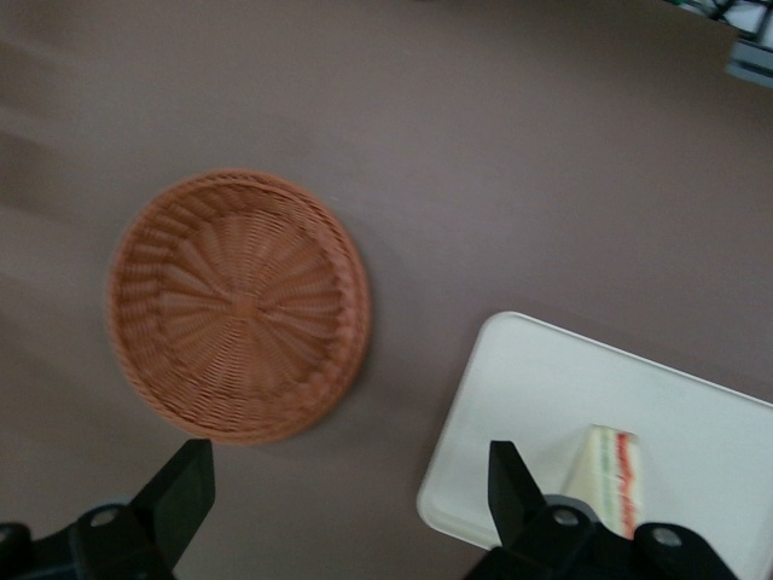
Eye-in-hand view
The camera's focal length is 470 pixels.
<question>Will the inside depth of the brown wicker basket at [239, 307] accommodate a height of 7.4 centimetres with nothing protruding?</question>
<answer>No.</answer>
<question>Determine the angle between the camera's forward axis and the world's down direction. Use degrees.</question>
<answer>6°.</answer>
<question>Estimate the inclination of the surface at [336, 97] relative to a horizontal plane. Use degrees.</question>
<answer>0°.</answer>
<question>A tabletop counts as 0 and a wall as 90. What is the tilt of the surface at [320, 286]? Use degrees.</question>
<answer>2°.</answer>
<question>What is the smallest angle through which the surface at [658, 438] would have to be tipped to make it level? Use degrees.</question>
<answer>1°.</answer>
